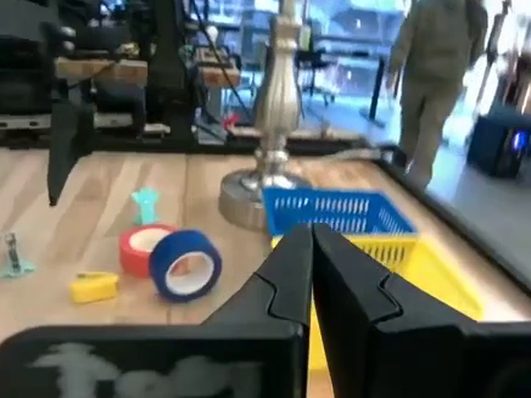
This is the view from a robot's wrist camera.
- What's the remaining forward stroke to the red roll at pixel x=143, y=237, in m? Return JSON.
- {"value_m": 0.266}
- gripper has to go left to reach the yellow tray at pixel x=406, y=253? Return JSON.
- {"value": false}
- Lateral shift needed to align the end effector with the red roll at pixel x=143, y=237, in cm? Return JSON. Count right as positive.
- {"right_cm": -15.3}
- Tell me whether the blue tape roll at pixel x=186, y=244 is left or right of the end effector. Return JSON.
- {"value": "left"}
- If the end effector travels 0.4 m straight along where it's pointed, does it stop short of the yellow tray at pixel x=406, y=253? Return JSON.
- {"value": false}
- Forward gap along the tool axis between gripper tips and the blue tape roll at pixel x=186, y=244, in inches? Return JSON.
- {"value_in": 7.9}
